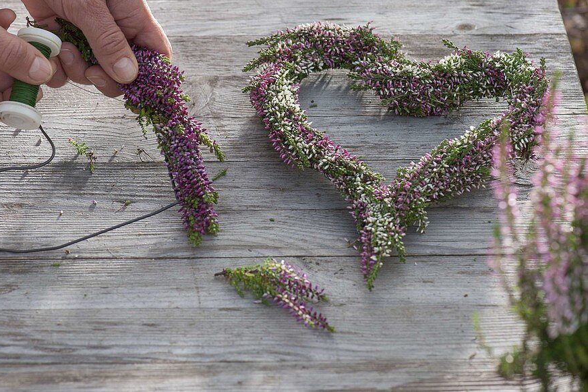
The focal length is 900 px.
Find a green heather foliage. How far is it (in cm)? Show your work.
Position in the image: (280, 289)
Opposite edges: (224, 269), (334, 328)
Apparent size = √((334 - 224)² + (328 - 269)²) = 125 px
True size ≈ 9.2 cm
Depth = focal length · true size / apparent size = 900 · 9.2 / 125 = 66.2 cm
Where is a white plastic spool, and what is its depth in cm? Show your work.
Position in the image: (21, 109)
Opposite edges: (14, 127), (44, 30)
Apparent size = √((44 - 14)² + (127 - 30)²) = 102 px
True size ≈ 8.0 cm
Depth = focal length · true size / apparent size = 900 · 8.0 / 102 = 70.6 cm
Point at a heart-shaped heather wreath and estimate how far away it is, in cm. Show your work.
Position in the image: (399, 98)
Opposite edges: (243, 89), (533, 140)
Apparent size = √((533 - 243)² + (140 - 89)²) = 294 px
True size ≈ 24.2 cm
Depth = focal length · true size / apparent size = 900 · 24.2 / 294 = 74.1 cm
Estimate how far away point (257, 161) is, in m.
0.751
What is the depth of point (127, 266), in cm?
68.2
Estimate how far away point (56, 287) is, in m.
0.669
